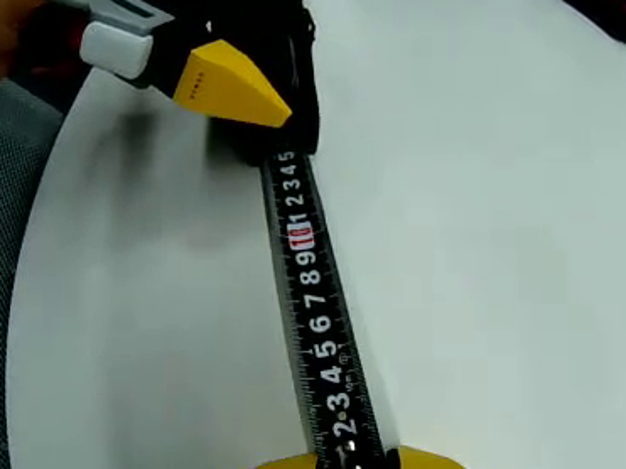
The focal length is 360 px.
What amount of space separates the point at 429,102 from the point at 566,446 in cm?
19.5

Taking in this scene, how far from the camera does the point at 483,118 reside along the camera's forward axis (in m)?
0.18

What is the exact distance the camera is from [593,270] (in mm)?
133

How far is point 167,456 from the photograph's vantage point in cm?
12.1

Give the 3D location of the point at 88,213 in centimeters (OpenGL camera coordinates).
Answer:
(-14.1, 1.7, -19.2)

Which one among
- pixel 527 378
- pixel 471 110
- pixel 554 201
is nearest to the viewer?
pixel 527 378

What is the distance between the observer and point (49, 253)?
7.20 inches

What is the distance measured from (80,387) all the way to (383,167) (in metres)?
0.19

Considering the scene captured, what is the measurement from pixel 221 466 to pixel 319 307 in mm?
77

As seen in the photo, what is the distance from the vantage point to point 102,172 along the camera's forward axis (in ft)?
0.68

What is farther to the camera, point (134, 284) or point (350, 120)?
point (350, 120)

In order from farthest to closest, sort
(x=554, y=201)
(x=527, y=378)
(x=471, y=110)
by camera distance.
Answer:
(x=471, y=110) > (x=554, y=201) > (x=527, y=378)

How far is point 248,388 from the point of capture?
0.13 metres

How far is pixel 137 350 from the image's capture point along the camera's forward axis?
0.14 meters

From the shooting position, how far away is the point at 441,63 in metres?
0.21

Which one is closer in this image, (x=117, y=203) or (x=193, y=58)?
(x=193, y=58)

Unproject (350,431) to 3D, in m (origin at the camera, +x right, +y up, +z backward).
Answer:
(0.011, -0.063, -0.102)

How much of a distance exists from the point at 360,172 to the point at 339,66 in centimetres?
9.3

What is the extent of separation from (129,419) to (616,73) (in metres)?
0.43

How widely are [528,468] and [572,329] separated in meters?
0.06

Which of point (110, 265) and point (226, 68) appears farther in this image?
point (110, 265)

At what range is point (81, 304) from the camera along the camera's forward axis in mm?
161

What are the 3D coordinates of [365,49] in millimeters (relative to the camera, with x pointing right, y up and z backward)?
(33, 131, -227)
